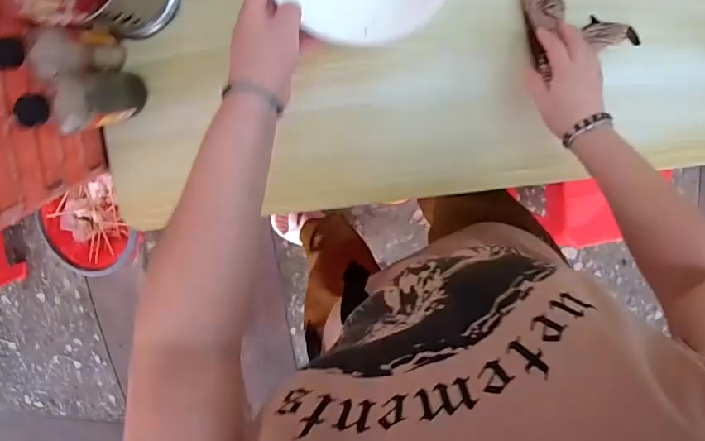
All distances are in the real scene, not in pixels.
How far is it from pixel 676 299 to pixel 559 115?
232 millimetres

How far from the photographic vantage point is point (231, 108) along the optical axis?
0.39 m

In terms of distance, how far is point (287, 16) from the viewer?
412mm

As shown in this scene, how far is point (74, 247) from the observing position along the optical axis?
1.13m

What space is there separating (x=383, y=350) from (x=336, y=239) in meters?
0.94

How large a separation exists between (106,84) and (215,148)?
0.821 feet

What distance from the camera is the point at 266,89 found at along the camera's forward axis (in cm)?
39.0

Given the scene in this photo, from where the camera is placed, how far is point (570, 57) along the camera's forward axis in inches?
19.71

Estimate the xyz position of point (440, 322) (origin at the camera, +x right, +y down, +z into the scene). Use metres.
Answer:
(0.054, 0.063, 0.306)

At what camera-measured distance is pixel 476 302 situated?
30.4cm

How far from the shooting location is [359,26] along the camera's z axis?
44.6 centimetres

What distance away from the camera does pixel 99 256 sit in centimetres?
117.3

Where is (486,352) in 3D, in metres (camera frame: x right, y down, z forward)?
(0.073, 0.073, 0.267)

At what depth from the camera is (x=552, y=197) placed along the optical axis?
3.142 feet

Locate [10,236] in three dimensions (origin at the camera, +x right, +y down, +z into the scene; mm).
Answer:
(-1129, 61, 1399)
